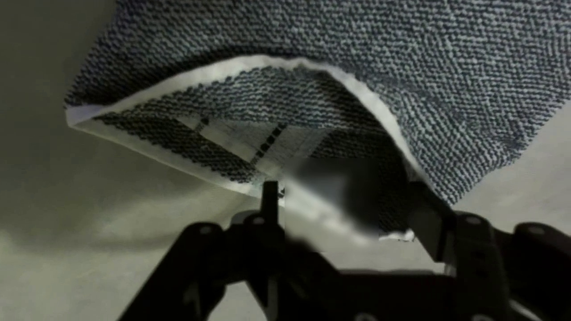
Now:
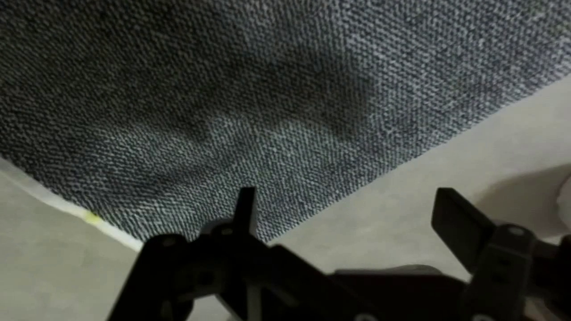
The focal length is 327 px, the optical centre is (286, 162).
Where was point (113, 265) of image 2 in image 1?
hidden
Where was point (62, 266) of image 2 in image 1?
hidden
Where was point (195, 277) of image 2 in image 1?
on the gripper
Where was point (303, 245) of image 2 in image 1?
hidden
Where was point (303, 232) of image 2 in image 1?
hidden
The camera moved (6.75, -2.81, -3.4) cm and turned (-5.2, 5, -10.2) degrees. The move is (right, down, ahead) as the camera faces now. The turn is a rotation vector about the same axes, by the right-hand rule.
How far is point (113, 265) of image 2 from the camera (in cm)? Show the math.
Match in image 1: hidden, so can't triangulate
Depth ≈ 33.2 cm
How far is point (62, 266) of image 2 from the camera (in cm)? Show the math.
Match in image 1: hidden, so can't triangulate
Depth ≈ 32.8 cm
